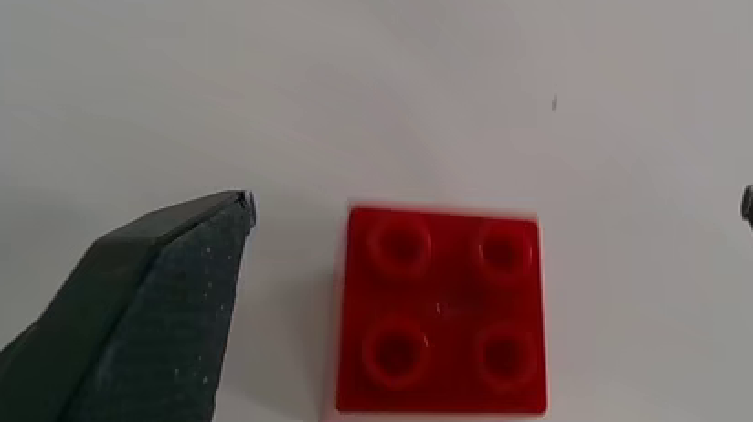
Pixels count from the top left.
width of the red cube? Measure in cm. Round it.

3

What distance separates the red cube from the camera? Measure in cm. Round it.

11

